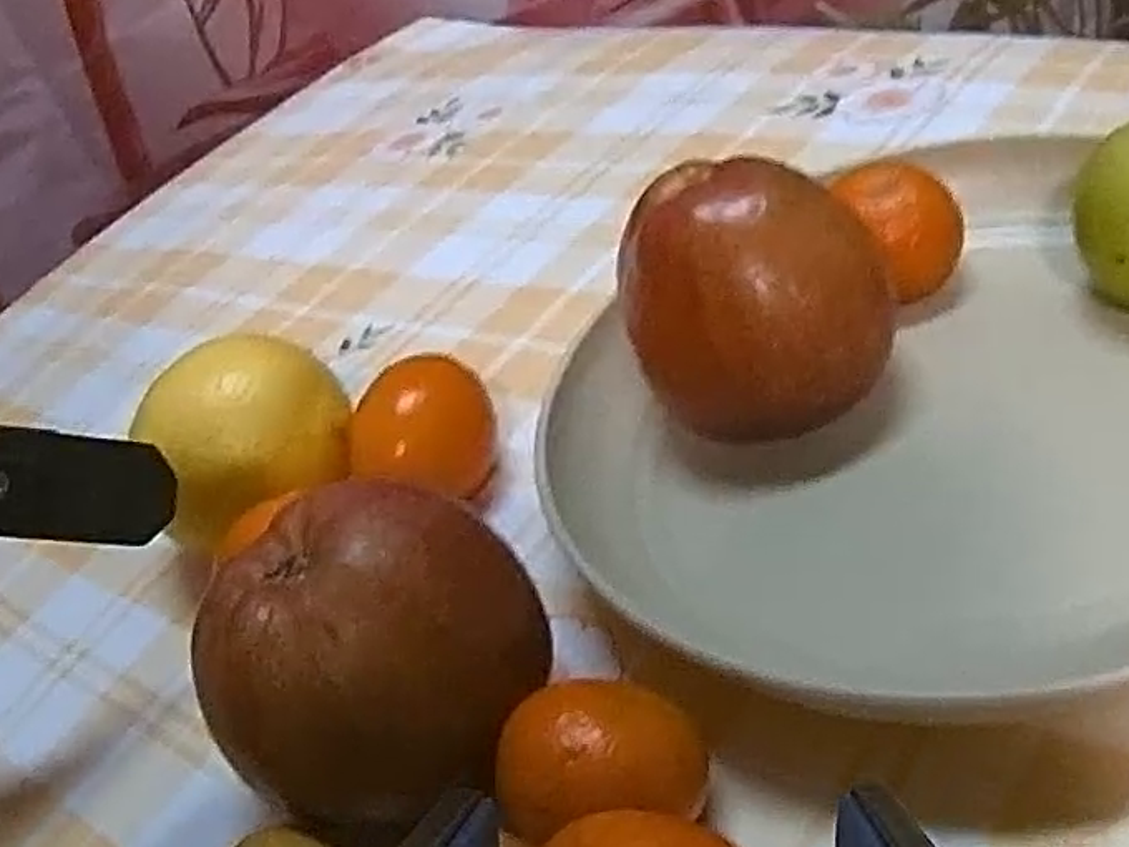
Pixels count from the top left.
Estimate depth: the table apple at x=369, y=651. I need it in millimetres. Estimated at 203 mm.
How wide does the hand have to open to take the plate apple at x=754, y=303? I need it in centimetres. I'd say 6.0 cm.
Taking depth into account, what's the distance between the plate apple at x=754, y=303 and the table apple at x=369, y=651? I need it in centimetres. That's roughly 10.9 cm.
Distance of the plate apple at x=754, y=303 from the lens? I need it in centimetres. Somewhere near 25.6 cm.
